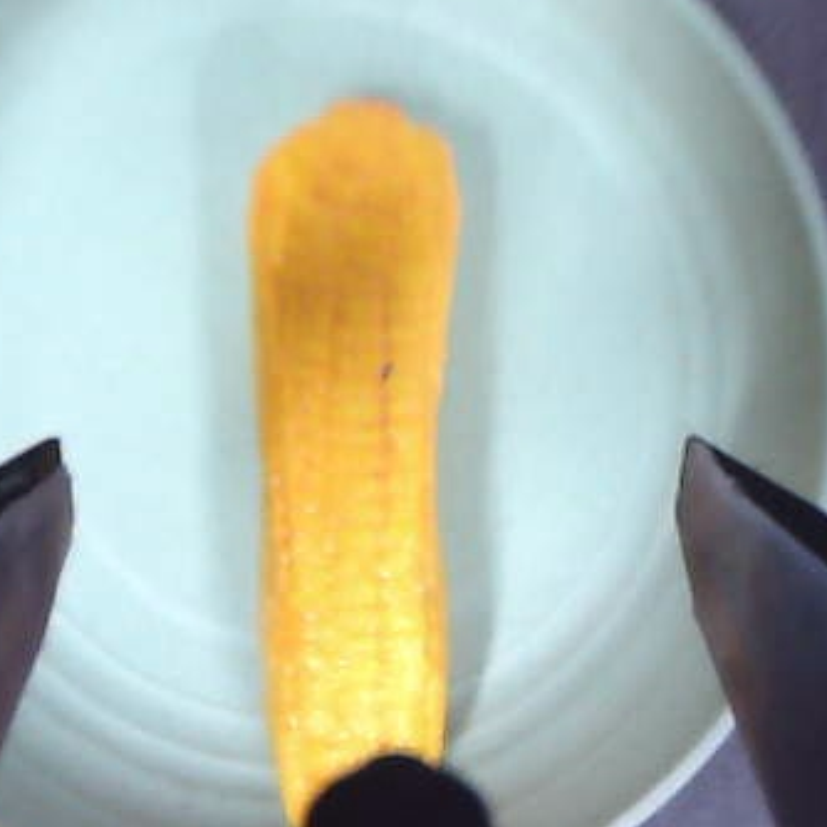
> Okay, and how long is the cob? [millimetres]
approx. 116 mm
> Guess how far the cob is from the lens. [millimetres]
approx. 192 mm
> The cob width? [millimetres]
approx. 31 mm
